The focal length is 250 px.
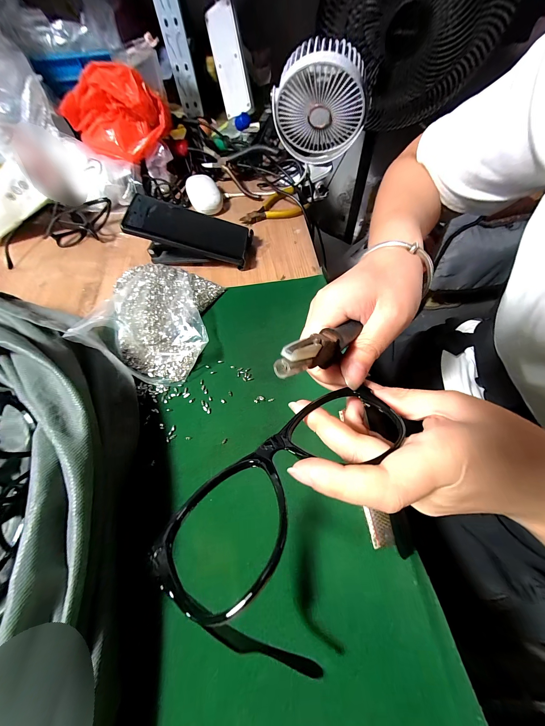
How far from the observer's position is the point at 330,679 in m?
0.174

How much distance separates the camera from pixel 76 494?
176 millimetres

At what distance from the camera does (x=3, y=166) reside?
36.0cm

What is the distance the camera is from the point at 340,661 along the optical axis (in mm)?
178

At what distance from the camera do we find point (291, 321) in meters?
0.323

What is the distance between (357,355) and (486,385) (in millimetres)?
213

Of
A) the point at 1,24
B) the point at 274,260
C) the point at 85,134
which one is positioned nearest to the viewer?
the point at 274,260

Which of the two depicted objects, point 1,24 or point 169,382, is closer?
point 169,382

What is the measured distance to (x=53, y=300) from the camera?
0.374 m

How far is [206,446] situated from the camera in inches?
10.13

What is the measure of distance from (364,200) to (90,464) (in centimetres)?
136.3

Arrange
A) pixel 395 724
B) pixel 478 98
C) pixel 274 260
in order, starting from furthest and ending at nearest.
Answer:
pixel 274 260 → pixel 478 98 → pixel 395 724

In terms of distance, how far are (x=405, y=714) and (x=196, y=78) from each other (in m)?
1.034

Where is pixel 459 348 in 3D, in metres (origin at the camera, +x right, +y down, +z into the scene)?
(0.231, -0.018, 0.310)

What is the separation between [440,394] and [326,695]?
21.8 centimetres

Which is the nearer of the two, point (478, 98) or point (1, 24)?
point (478, 98)

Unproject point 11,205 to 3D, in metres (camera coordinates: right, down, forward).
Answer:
(-0.408, -0.247, 0.392)

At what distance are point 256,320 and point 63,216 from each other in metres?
0.382

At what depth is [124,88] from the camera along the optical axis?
0.402 meters

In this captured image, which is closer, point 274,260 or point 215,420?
point 215,420

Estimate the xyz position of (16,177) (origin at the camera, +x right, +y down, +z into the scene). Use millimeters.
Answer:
(-377, -273, 370)

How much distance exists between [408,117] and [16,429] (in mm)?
1082

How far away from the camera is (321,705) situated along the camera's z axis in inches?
6.64
